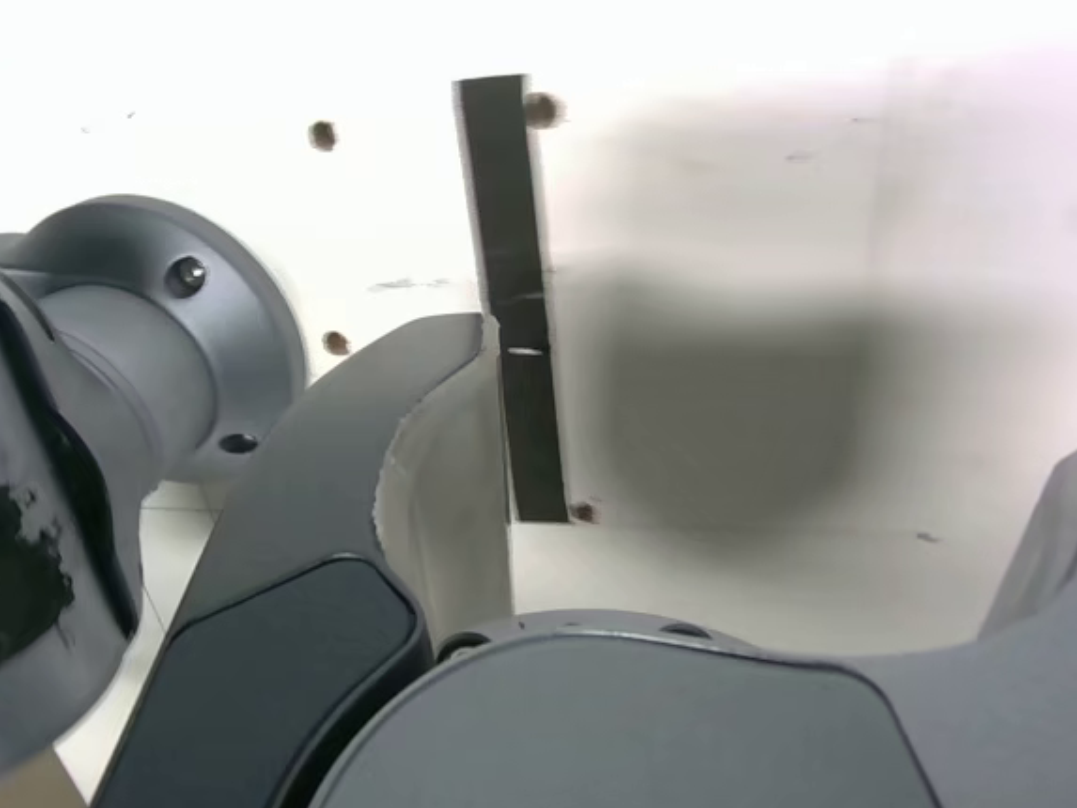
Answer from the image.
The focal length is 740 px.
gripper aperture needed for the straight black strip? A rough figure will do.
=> 2 cm
